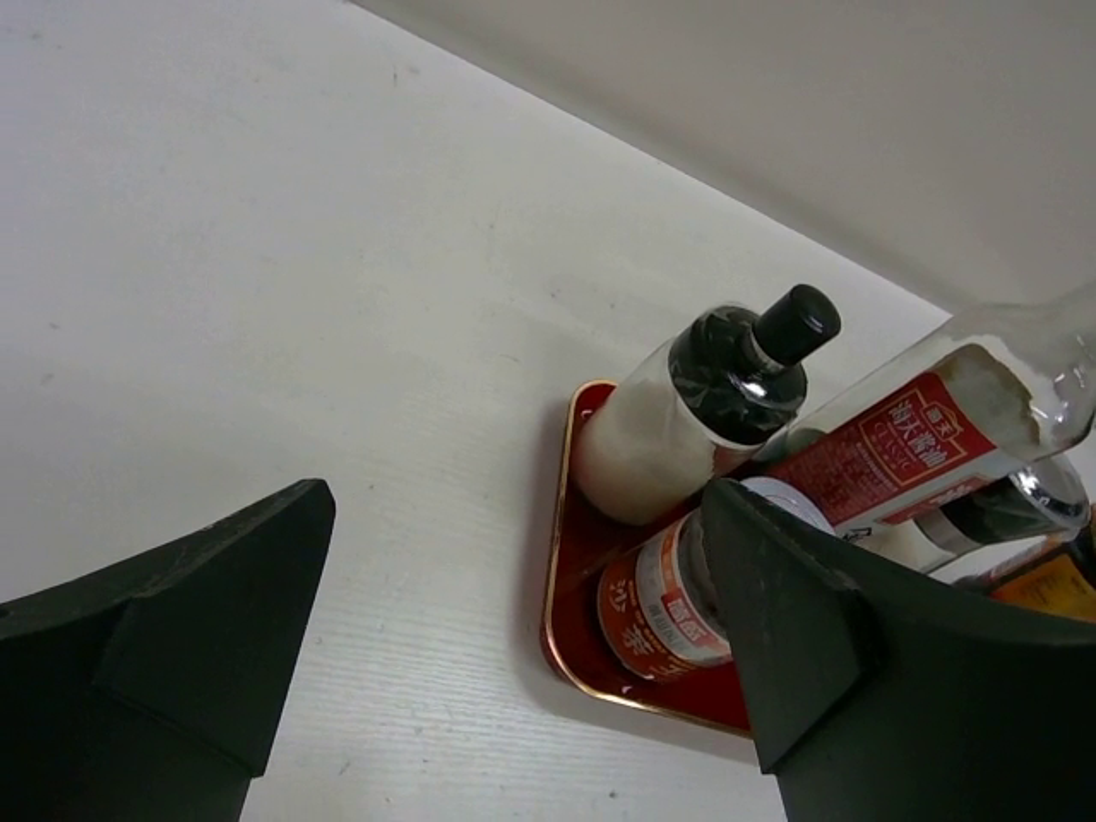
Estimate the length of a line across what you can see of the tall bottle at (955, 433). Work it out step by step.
Actual size ≈ 6.1 cm
Opposite edges: (916, 344), (979, 486)
Apparent size = sqrt((979 - 916)^2 + (486 - 344)^2) = 155 px
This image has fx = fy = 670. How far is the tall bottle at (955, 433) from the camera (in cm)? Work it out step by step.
Distance = focal length * actual size / apparent size = 670 * 6.1 / 155 = 26.4 cm
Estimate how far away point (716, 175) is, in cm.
61.2
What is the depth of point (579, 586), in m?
0.311
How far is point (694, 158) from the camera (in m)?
0.600
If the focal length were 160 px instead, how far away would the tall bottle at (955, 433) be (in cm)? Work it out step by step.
Distance = focal length * actual size / apparent size = 160 * 6.1 / 155 = 6.3 cm
